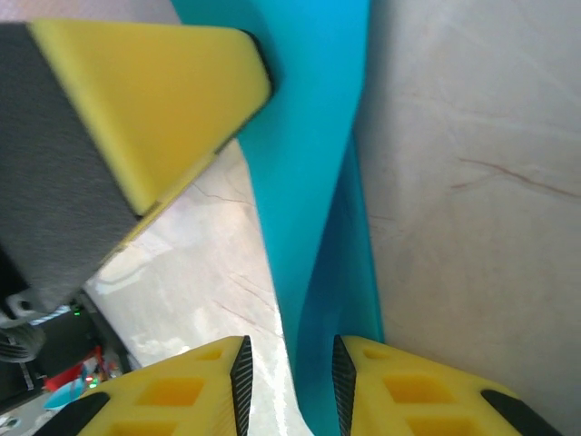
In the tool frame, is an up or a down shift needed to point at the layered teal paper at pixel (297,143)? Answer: up
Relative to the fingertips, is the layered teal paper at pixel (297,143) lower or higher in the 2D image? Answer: higher
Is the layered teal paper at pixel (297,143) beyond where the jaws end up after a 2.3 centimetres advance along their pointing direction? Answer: no
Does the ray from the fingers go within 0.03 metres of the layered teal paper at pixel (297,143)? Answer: no
